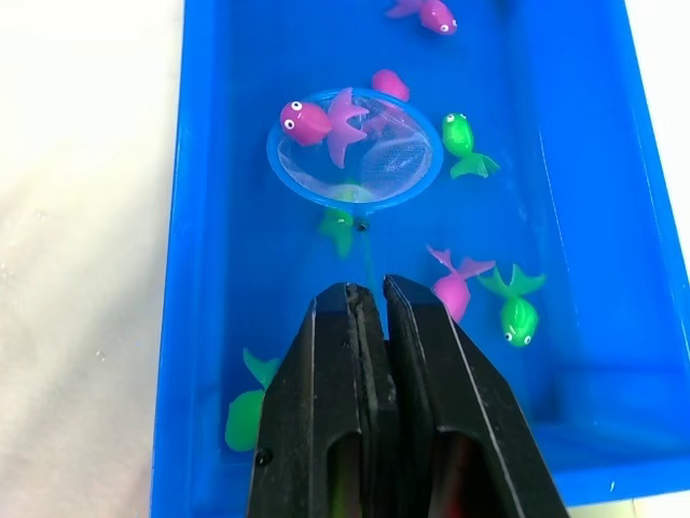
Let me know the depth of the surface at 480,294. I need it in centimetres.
Approx. 19.1 centimetres
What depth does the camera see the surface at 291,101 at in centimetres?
Approx. 19.8 centimetres
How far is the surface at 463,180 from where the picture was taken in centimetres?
Approx. 20.5 centimetres
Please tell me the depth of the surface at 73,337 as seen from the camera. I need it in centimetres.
Approx. 15.3 centimetres
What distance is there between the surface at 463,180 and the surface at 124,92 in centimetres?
Approx. 16.3 centimetres
